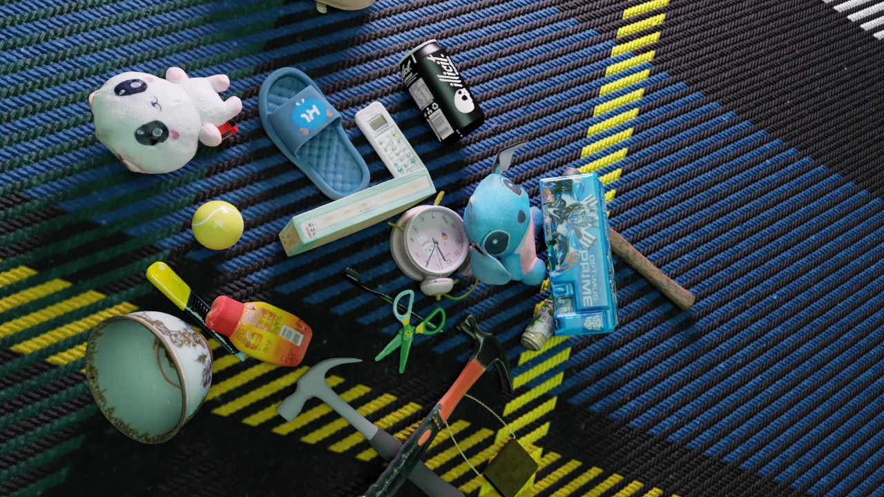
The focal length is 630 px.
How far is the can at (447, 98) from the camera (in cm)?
97.5
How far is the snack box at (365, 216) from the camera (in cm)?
87.2
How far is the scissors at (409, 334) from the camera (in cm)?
93.4
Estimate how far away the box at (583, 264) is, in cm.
100.8
